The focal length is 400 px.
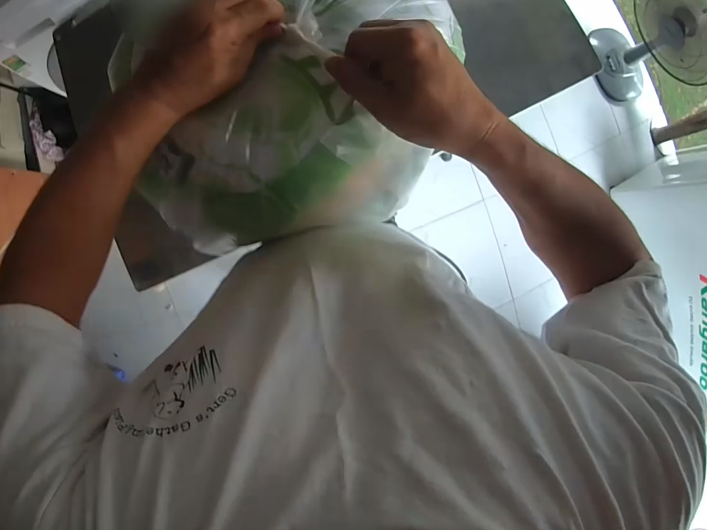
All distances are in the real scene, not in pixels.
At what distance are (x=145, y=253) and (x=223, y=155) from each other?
38.7 cm

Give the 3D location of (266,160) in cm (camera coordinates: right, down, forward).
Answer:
(-6.8, -8.1, 30.0)

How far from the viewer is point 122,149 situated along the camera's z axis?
10.12 inches

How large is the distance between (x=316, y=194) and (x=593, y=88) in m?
1.620

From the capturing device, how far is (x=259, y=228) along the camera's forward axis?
33.9 centimetres

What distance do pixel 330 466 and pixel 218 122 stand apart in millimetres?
263

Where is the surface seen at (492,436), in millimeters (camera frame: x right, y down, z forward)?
(71, 86, 177)

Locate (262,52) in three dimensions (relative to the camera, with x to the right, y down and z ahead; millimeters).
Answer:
(-71, -175, 290)

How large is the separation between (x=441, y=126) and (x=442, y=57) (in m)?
0.047

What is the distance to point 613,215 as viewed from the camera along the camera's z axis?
28.6 centimetres

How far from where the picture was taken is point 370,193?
14.45 inches

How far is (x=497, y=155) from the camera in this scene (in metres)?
0.262

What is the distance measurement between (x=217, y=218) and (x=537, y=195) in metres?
0.269

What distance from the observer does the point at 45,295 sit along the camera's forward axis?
243mm

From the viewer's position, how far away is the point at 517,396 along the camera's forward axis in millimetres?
194

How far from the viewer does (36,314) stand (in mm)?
228

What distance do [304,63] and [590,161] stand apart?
1.508 meters

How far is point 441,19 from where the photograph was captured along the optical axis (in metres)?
0.327
